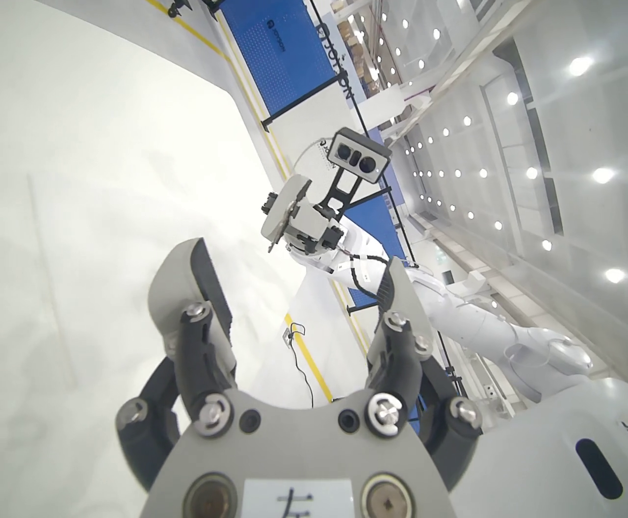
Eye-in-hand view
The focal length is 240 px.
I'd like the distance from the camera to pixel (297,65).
Pixel (297,65) sits about 2.55 m away.
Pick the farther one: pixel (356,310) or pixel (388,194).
Pixel (356,310), by depth.
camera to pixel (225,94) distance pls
Somewhere near 0.61 m.
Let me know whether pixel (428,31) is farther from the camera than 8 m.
No.
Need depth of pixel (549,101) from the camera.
I'd estimate 2.88 m.
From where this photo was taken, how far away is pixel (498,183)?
Pixel (498,183) sits about 4.36 m away.
